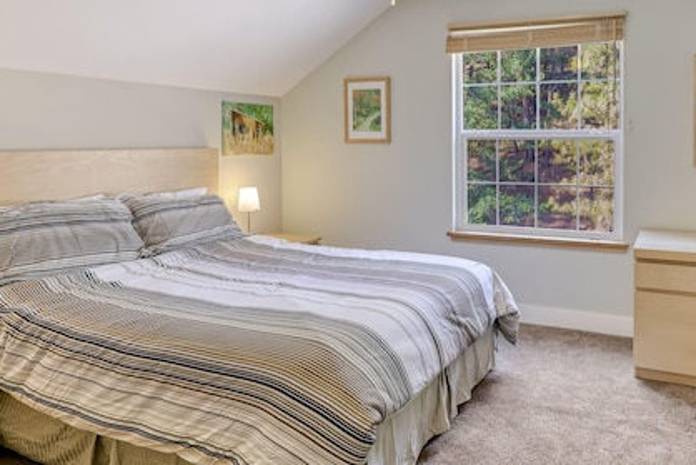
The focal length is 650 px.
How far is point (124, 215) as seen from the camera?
138 inches

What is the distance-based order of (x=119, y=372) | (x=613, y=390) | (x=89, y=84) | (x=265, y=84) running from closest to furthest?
1. (x=119, y=372)
2. (x=613, y=390)
3. (x=89, y=84)
4. (x=265, y=84)

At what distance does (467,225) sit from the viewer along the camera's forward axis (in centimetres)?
456

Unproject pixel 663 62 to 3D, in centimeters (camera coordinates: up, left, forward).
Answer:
(101, -188, 369)

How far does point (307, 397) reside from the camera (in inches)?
77.4

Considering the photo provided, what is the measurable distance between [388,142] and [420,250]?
0.82m

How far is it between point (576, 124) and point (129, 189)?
9.10ft

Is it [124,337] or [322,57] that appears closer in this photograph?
[124,337]

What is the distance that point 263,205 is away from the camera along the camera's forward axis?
16.6 feet

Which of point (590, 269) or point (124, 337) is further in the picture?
point (590, 269)

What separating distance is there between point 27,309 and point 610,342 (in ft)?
10.2

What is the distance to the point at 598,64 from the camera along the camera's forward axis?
3.96m

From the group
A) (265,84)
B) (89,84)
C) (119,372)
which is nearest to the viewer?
(119,372)

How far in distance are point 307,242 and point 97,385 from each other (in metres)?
2.42

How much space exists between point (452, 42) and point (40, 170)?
102 inches

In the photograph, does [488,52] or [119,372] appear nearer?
[119,372]

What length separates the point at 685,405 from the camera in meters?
2.92

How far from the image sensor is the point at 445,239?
15.1ft

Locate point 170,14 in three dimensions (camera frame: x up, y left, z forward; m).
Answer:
(1.15, 0.92, 3.54)

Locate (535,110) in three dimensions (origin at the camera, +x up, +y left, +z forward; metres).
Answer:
(0.81, -1.25, 4.22)

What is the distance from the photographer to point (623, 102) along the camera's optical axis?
3.85m

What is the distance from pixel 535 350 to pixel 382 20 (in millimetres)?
2541

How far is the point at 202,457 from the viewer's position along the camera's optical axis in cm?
205
